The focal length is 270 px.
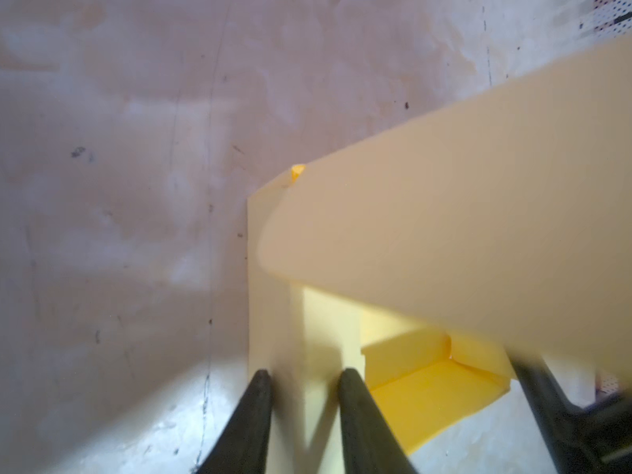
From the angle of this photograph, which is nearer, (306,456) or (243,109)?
(306,456)

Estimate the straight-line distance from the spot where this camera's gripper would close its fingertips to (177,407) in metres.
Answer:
0.050

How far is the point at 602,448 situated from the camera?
123 mm

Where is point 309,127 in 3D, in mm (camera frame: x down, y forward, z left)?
(-50, 131, 4)

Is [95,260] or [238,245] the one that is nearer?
[95,260]

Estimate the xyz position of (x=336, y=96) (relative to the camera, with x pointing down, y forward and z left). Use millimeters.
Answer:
(-69, 140, -10)

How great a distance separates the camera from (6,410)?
2.93 inches

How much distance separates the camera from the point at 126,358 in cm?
9.1

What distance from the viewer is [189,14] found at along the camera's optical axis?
9.9 centimetres

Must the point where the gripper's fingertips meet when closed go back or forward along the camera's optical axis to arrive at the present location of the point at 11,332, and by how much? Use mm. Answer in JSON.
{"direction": "back", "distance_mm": 20}

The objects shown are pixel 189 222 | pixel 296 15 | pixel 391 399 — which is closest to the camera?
pixel 189 222

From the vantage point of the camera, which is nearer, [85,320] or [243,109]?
[85,320]

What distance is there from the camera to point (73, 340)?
8.2 centimetres

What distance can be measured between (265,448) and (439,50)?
23.6cm

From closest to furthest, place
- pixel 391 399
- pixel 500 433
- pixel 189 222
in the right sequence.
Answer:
pixel 189 222 < pixel 391 399 < pixel 500 433

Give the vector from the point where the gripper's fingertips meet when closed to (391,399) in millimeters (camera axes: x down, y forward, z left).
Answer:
(35, 57, -46)

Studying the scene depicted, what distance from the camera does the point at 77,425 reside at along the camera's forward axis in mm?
84

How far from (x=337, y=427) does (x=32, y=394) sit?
0.309ft

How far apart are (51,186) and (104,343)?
0.162ft

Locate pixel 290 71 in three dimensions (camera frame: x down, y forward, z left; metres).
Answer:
(-0.073, 0.124, 0.012)

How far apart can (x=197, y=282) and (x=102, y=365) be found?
3.8 centimetres

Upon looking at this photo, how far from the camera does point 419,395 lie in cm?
15.6

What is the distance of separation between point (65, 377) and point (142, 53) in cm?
10.4

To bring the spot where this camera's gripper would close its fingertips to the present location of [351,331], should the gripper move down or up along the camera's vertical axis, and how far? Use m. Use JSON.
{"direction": "up", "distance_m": 0.019}

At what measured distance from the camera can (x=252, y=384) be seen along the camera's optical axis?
8.4cm

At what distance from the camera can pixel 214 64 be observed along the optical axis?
105 mm

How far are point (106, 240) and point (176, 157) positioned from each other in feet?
0.118
